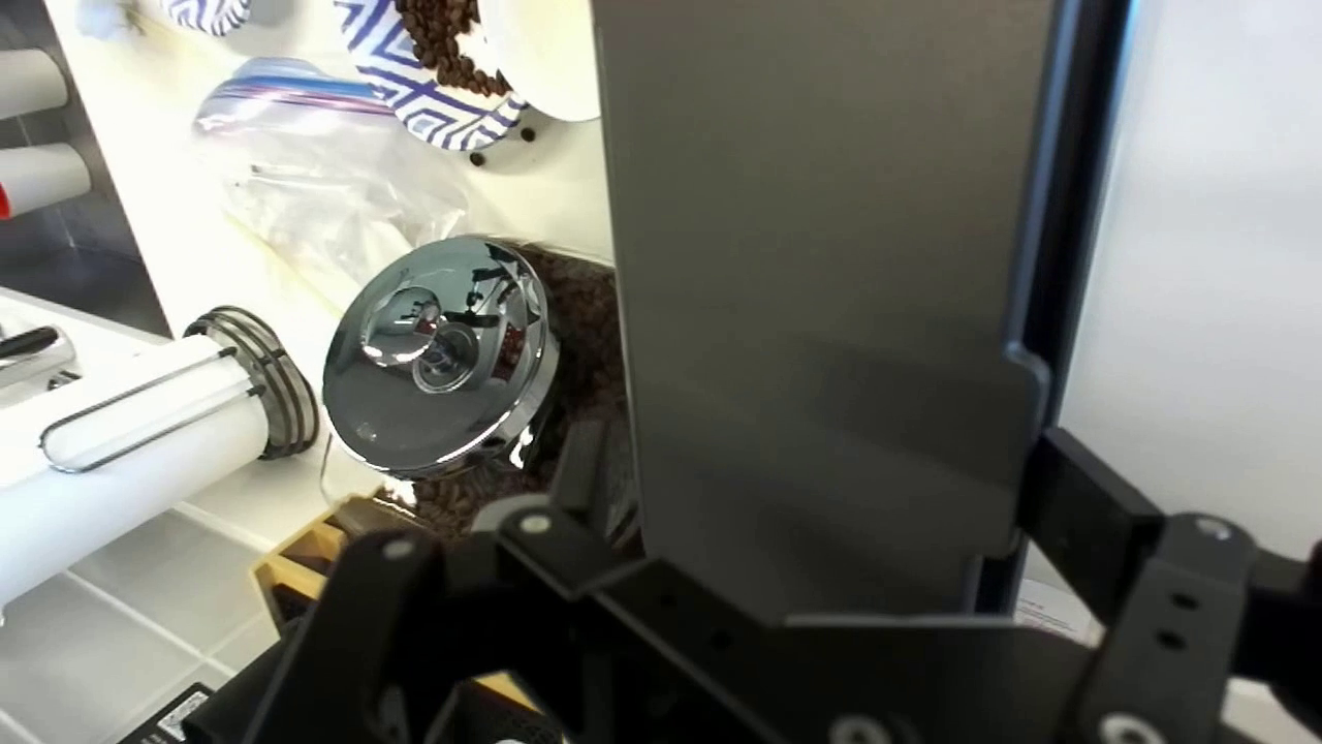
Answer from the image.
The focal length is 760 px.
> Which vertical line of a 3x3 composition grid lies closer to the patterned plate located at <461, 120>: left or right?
left
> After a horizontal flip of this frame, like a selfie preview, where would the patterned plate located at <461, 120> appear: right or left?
right
